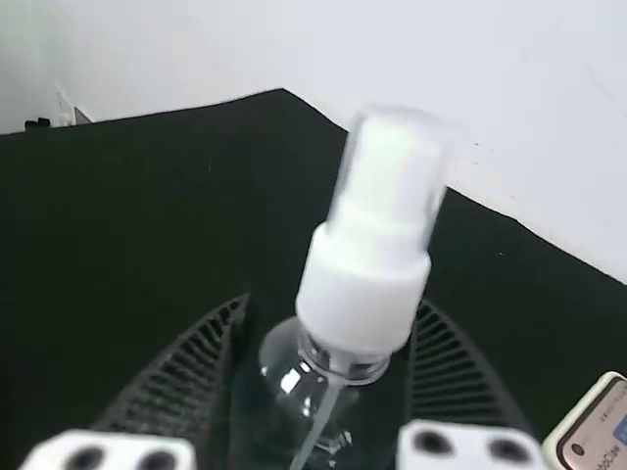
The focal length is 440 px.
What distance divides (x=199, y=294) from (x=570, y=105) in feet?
0.930

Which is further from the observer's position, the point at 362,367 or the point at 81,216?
the point at 81,216

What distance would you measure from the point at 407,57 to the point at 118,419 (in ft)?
1.270

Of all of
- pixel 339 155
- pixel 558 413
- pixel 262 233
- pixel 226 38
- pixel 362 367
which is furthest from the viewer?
pixel 226 38

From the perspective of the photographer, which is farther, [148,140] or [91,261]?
[148,140]

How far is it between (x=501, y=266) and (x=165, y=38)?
0.610m

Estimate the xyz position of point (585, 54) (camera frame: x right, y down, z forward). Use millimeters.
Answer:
(186, -118, 299)

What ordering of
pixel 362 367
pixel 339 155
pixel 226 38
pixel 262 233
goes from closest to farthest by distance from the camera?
pixel 362 367 → pixel 262 233 → pixel 339 155 → pixel 226 38

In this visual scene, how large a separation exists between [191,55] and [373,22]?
33.0cm

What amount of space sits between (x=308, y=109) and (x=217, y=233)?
19.5 centimetres

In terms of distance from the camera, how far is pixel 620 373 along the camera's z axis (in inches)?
8.77

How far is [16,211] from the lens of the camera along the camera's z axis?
0.838 ft

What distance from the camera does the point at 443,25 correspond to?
36.5 cm

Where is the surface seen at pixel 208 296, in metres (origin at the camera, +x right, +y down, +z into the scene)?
(-0.050, 0.034, 0.223)

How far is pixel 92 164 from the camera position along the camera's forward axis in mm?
297

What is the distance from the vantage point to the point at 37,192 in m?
0.269

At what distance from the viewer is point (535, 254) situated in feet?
0.960

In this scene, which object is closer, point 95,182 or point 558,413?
point 558,413

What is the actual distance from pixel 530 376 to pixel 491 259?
86 mm

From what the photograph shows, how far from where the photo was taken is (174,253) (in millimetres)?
242

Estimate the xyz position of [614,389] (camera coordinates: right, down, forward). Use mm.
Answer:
(139, 72, 201)

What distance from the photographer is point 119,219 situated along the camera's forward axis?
25.8cm

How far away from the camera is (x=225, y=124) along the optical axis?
35.9cm
